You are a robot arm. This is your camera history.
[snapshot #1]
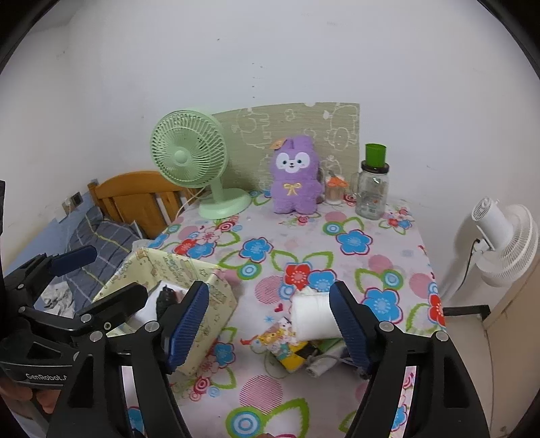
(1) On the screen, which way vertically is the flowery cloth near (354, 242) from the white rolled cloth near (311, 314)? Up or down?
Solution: Up.
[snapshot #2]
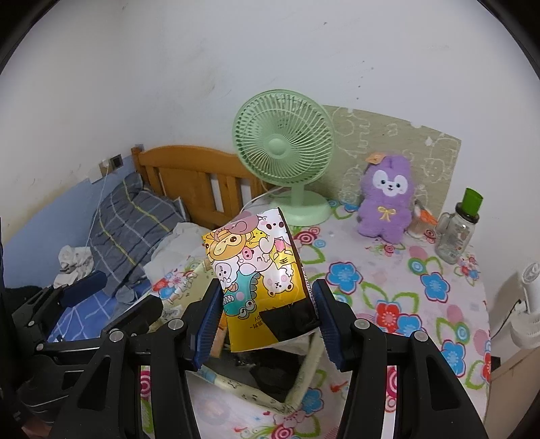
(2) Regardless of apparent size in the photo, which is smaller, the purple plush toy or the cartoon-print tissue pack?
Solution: The cartoon-print tissue pack.
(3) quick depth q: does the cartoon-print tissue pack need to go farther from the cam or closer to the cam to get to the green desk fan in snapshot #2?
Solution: Farther.
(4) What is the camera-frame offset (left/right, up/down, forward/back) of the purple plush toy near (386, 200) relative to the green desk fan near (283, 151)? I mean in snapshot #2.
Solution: 9.7 in to the right / 3.1 in down / 1.8 in forward.
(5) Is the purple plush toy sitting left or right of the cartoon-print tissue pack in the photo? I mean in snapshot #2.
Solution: Right.
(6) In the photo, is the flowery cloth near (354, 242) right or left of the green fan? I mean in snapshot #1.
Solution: Right.
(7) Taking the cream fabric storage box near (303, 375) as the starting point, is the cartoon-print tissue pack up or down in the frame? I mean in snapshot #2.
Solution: Up.
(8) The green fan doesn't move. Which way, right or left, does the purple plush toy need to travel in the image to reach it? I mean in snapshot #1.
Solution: Left.
